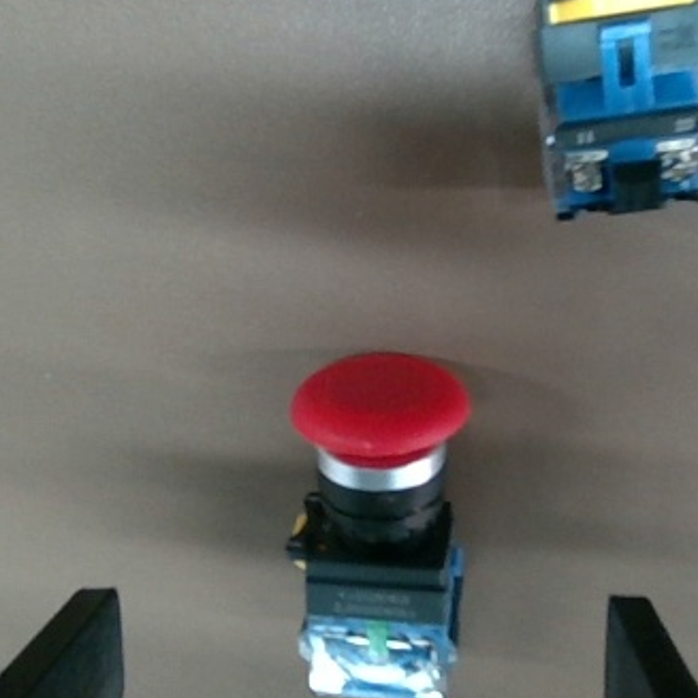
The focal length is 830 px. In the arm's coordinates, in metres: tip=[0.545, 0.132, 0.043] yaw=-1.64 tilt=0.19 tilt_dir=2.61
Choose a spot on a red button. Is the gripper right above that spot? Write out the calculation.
Red button: pixel (376, 526)
Going straight down, the gripper lands at: (383, 562)
Error right in the image ≈ -0.001 m
Error up in the image ≈ 0.009 m
Image right, in the arm's axes = (cos(yaw), sin(yaw)) = (cos(-1.64), sin(-1.64)) = (-0.069, -0.998)
Image up, in the arm's axes = (-sin(yaw), cos(yaw)) = (0.998, -0.069)
Move = error right × image right + error up × image up = -0.001 × (-0.069, -0.998) + 0.009 × (0.998, -0.069) = (0.009, 0.000) m
Goal = tip + move = (0.545, 0.132) + (0.009, 0.000) = (0.554, 0.132) m
Length of the move = √(0.009² + 0.000²) = 0.009 m
Lined up (within 0.02 m)? 0.009 < 0.02, so yes
